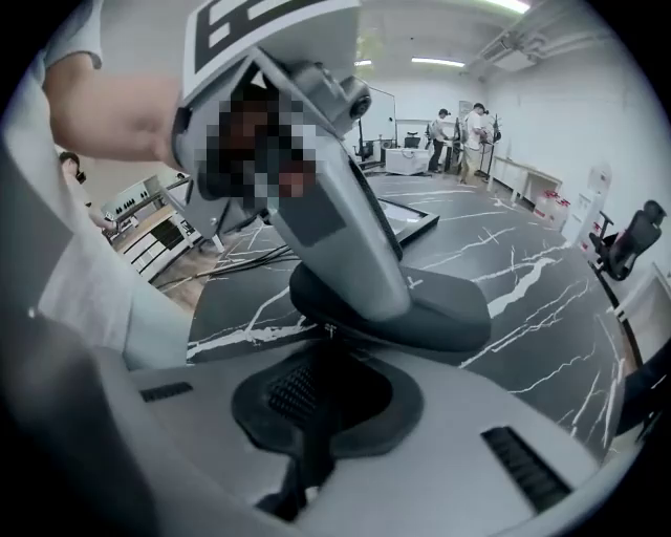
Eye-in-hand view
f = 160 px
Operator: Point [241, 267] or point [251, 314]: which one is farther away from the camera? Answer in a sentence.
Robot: Depth comparison of point [241, 267] and point [251, 314]: the farther is point [241, 267].
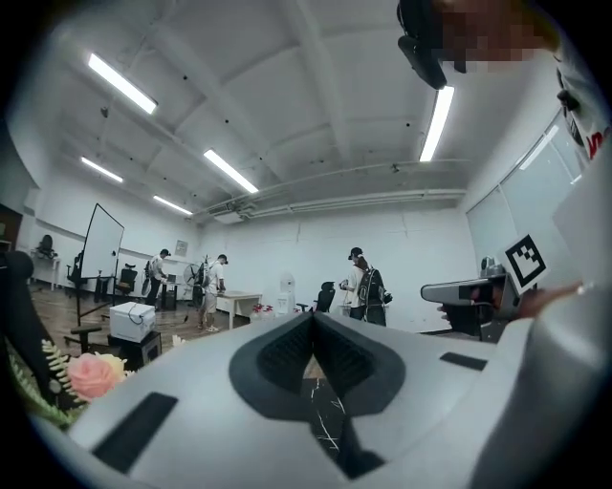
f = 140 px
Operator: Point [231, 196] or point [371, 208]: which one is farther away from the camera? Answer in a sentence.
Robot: Depth comparison of point [231, 196] and point [371, 208]: the farther is point [231, 196].
